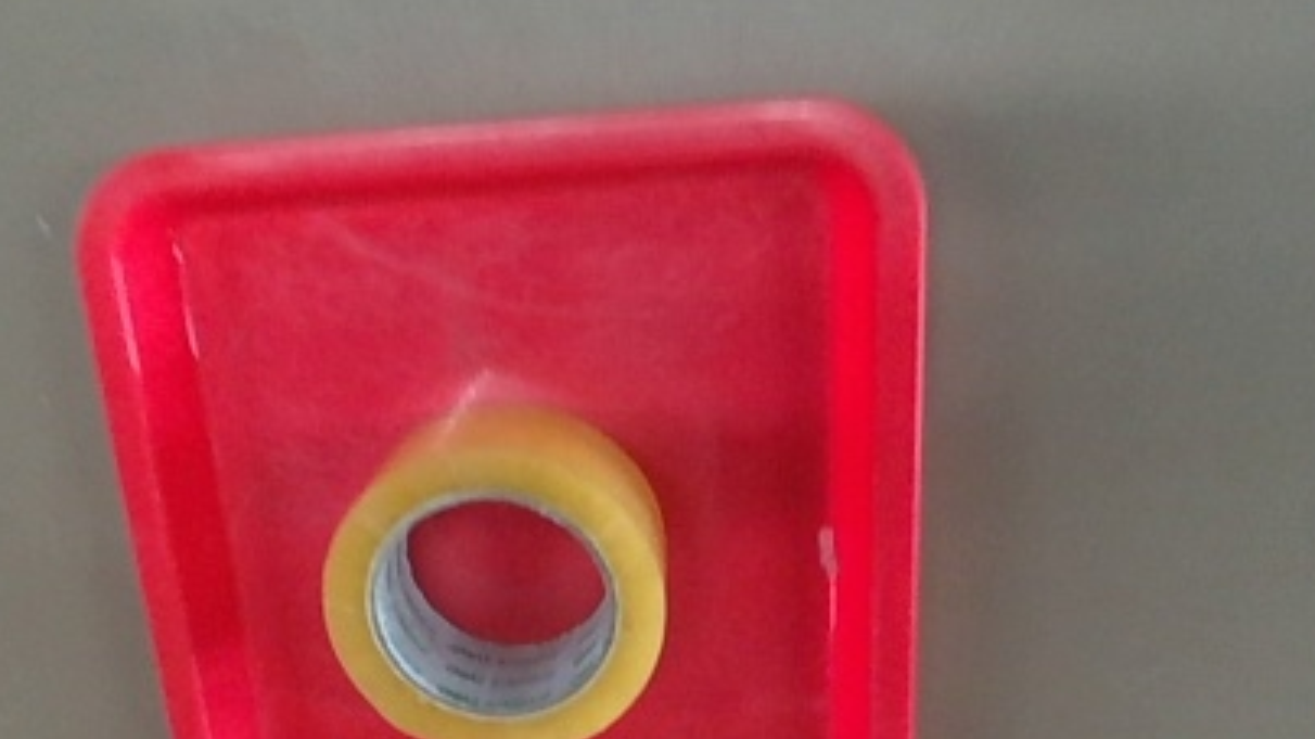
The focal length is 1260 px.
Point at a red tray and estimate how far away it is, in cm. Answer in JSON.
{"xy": [694, 281], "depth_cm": 41.2}
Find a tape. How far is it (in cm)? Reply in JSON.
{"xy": [470, 695], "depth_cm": 43.2}
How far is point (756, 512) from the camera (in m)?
0.439
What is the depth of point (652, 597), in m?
0.402
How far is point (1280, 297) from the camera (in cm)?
39.6
